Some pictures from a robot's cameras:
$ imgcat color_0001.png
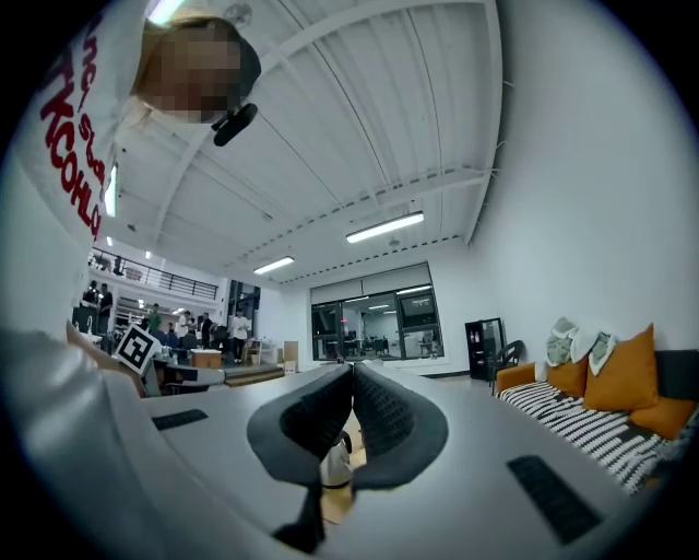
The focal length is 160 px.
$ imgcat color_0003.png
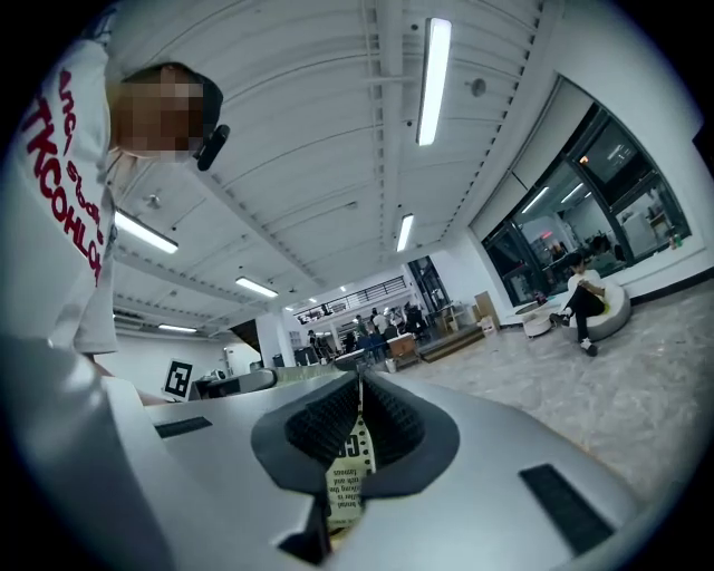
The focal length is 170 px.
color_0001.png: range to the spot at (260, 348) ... 4.40 meters
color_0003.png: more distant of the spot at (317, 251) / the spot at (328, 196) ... the spot at (317, 251)
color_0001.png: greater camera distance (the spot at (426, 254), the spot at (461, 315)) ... the spot at (426, 254)
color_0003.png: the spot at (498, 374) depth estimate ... 1.59 meters
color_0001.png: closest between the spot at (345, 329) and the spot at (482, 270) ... the spot at (482, 270)
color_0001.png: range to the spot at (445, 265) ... 3.32 meters
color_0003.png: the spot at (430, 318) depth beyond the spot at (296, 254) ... 2.02 meters
